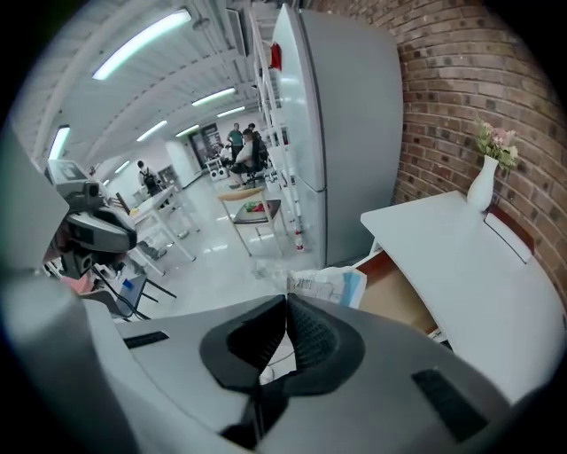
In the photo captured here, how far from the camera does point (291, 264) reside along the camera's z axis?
1.254 m

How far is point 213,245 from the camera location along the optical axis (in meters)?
1.734

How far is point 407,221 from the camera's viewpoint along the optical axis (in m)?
0.317

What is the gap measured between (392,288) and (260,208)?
1138mm

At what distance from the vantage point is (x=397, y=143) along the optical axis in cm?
57.5

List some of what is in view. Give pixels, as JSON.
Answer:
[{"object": "drawer", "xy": [401, 301]}]

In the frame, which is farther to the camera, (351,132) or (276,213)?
(276,213)

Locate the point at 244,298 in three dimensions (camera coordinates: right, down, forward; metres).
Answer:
(-0.344, 0.624, 1.060)

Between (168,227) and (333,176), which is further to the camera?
(168,227)

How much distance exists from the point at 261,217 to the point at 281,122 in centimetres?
81.7

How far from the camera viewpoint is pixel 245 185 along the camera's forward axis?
10.866 feet

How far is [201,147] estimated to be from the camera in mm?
4382

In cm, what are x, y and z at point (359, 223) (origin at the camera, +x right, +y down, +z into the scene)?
(54.0, -2.1, 89.1)

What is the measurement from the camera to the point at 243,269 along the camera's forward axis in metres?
1.322

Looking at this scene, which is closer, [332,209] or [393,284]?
[393,284]

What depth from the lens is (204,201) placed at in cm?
323.4

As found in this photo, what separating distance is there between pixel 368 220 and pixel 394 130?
0.674 m

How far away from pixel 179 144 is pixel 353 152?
6.119 metres
